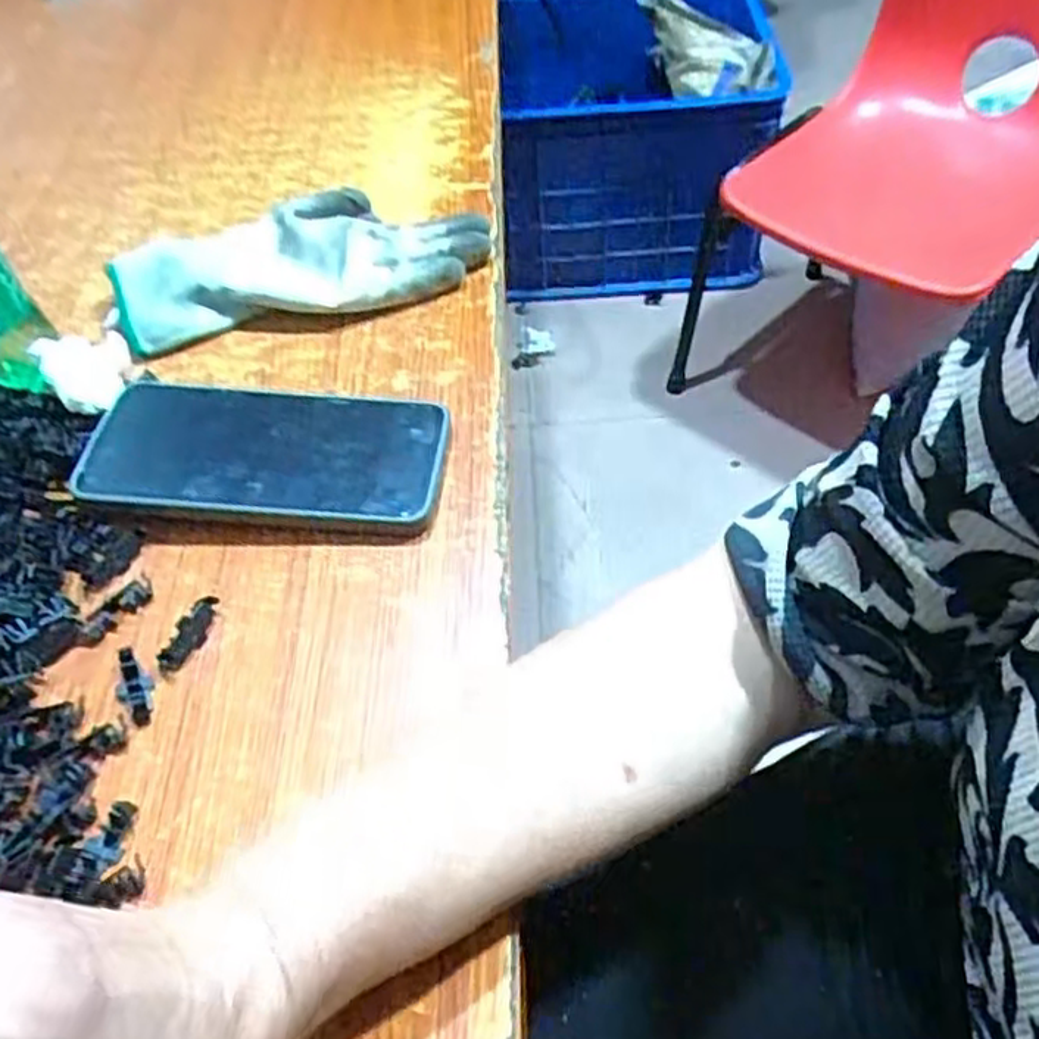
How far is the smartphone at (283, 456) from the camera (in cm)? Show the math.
Edges: (84, 446), (443, 473)
Actual span across the view ~ 16.7 cm
Span in the image = sqrt((443 - 84)**2 + (473 - 446)**2) = 360 px
Focal length ~ 930 px
Depth = focal length * actual span / span in the image = 930 * 16.7 / 360 = 43.1 cm
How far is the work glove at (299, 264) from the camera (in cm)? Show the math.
Edges: (112, 298), (488, 221)
Actual span across the view ~ 21.9 cm
Span in the image = sqrt((488 - 112)**2 + (298 - 221)**2) = 384 px
Depth = focal length * actual span / span in the image = 930 * 21.9 / 384 = 53.0 cm
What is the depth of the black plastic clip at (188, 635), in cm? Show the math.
Edges: (215, 596), (163, 675)
Actual span across the view ~ 3.9 cm
Span in the image = sqrt((215 - 163)**2 + (675 - 596)**2) = 95 px
Depth = focal length * actual span / span in the image = 930 * 3.9 / 95 = 38.2 cm
